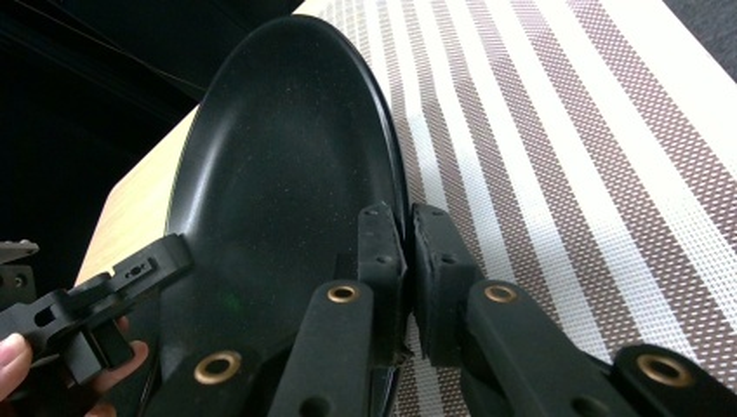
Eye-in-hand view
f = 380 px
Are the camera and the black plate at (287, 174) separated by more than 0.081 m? Yes
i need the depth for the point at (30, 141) 133 cm from the camera.
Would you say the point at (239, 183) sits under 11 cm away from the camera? No
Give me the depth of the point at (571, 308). The point at (571, 308) sits about 14 cm away.
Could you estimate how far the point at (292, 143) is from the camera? 20 cm.
